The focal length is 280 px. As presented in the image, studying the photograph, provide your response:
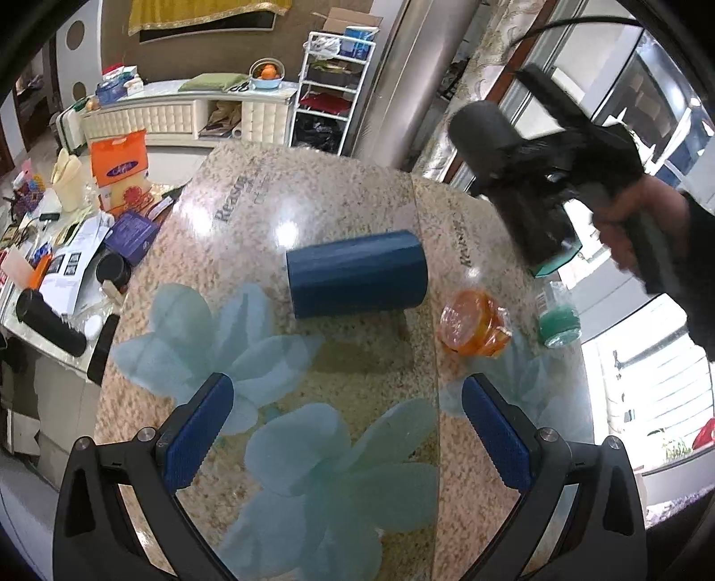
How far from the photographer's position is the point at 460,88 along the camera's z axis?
101.5cm

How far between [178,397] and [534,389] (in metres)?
0.40

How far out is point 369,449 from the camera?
0.705 feet

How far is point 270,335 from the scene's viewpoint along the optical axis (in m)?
0.24

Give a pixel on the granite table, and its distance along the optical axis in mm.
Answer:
(250, 250), 283 mm

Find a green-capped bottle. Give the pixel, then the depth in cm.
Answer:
(556, 319), 29.8 cm

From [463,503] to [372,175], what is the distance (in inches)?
17.79

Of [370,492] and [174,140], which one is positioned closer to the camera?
[370,492]

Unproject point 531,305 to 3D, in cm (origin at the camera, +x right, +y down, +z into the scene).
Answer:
(27.7, 1.2, 35.8)

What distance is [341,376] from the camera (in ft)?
0.80

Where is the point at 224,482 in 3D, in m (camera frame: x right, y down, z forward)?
(-0.105, 0.153, 0.169)

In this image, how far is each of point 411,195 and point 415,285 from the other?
222 mm

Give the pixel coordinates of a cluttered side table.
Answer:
(58, 250)

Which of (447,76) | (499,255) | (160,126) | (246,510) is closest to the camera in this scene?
(246,510)

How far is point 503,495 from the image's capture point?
0.21m

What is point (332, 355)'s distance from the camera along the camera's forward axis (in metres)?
0.25

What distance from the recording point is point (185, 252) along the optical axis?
0.26 metres

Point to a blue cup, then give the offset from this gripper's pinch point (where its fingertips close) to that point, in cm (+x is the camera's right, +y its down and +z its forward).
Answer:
(355, 272), offset (0.3, -5.5, 9.5)

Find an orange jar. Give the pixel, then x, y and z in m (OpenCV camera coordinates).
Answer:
[473, 324], at (0.115, 0.025, 0.240)

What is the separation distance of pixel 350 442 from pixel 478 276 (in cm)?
27.1

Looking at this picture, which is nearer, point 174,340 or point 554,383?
point 174,340

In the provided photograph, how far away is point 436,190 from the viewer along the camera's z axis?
42.7 cm
